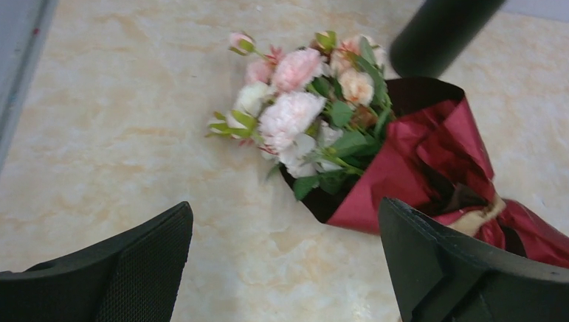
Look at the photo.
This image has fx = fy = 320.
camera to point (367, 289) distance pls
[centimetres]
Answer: 38.0 centimetres
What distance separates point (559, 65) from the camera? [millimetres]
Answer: 604 millimetres
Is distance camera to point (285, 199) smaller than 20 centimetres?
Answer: no
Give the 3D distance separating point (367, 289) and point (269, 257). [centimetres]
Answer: 12.6 centimetres
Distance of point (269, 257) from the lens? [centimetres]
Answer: 37.4 centimetres
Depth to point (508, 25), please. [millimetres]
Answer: 623 millimetres
